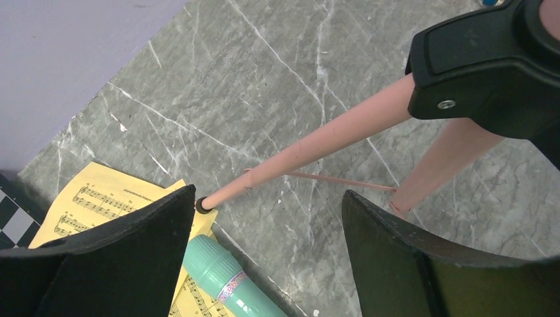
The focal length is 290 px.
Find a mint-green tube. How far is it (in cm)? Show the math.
Position in the image: (214, 270)
Endpoints: (215, 298), (244, 272)
Apparent span = √((244 − 215)² + (298 − 272)²) = 39 px
Physical span ≈ 3.7 cm
Distance = focal length × physical span ÷ apparent span = 290 × 3.7 ÷ 39 = 27.5 cm
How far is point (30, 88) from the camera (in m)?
0.39
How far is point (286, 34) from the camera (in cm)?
40.4
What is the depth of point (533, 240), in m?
0.27
